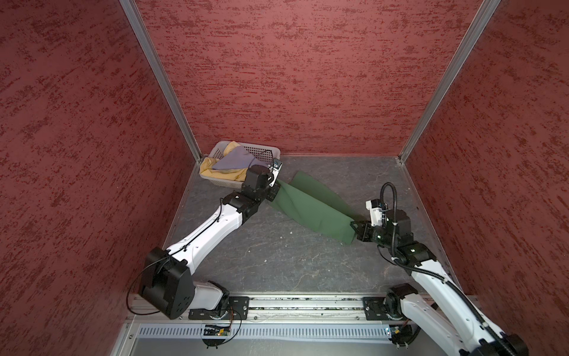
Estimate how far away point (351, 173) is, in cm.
116.9
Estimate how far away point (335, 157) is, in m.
1.24
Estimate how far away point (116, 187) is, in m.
0.69
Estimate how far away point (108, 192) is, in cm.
65.8
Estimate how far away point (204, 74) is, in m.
0.92
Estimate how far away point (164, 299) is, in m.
0.42
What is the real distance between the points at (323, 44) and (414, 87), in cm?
47.1
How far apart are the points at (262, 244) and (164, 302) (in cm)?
50.9
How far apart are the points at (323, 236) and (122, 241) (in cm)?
73.5
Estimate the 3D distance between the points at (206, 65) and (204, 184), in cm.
55.3
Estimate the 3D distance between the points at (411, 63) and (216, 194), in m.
1.05
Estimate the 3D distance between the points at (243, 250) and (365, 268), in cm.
49.9
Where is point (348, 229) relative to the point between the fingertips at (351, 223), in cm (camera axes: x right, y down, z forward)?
-1.3, 2.2, -0.7
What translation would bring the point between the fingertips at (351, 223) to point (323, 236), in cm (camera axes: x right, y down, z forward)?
-9.0, 8.2, 11.7
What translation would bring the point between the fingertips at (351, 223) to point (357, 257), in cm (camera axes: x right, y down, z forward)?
4.4, 15.3, 6.3
